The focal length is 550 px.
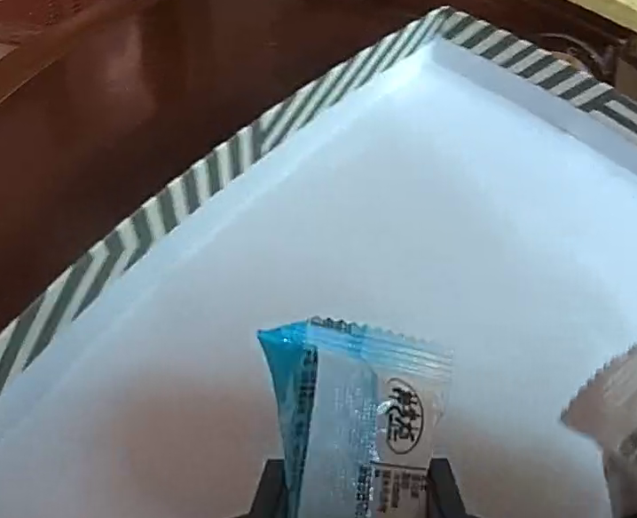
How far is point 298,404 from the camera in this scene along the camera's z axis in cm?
10.5

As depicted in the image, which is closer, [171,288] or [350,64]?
[171,288]

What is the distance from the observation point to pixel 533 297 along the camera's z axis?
194 millimetres

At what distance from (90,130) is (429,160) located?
0.157 metres

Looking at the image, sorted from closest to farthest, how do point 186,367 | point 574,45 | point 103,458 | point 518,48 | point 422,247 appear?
point 103,458
point 186,367
point 422,247
point 518,48
point 574,45

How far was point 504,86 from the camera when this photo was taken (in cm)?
26.6

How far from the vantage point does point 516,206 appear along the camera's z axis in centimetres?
22.2

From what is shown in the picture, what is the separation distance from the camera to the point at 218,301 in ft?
0.592

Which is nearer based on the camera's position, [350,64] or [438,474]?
[438,474]

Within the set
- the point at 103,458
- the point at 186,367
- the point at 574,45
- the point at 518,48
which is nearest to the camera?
the point at 103,458

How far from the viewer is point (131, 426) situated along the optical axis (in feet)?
0.496

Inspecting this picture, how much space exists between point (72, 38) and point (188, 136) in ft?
0.424

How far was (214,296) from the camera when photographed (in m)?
0.181

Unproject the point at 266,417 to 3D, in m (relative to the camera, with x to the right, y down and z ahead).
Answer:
(-0.016, 0.047, 0.158)

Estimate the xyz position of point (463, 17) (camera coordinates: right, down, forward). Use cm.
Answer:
(7.3, -12.9, 26.0)

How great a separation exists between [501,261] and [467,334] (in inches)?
1.51

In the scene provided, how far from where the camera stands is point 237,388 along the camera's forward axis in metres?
0.163

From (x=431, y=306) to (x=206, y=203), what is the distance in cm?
8.6

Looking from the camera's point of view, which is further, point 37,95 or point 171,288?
point 37,95

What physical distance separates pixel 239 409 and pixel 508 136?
0.181 meters

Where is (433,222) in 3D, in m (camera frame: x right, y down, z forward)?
(0.045, -0.015, 0.211)

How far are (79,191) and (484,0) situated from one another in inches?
17.44

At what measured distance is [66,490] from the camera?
0.449 feet
